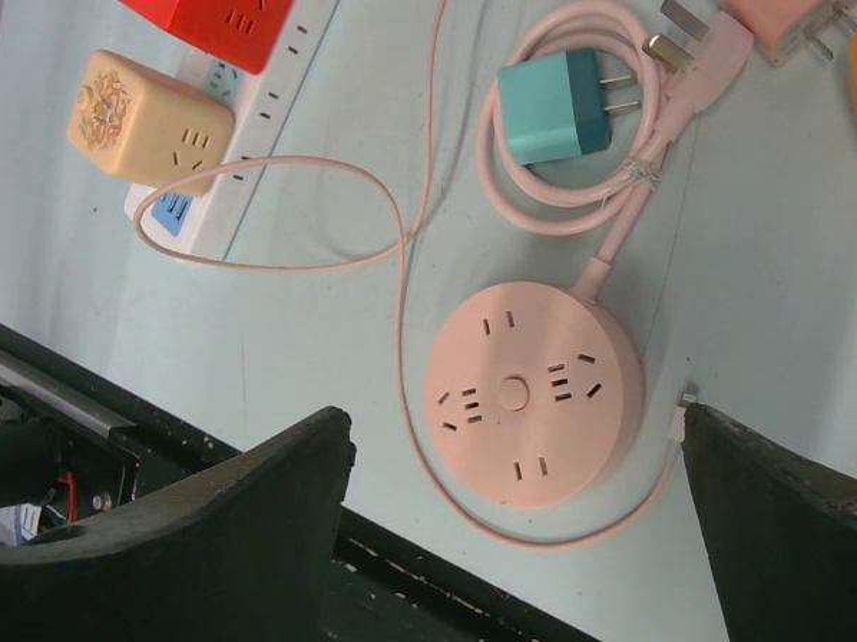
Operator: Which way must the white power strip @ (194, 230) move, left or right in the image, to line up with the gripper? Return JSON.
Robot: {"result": "right"}
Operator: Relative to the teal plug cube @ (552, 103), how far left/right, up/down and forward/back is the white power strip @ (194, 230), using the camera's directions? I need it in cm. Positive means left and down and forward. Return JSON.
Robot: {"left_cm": 21.4, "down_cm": 3.2, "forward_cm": 11.3}
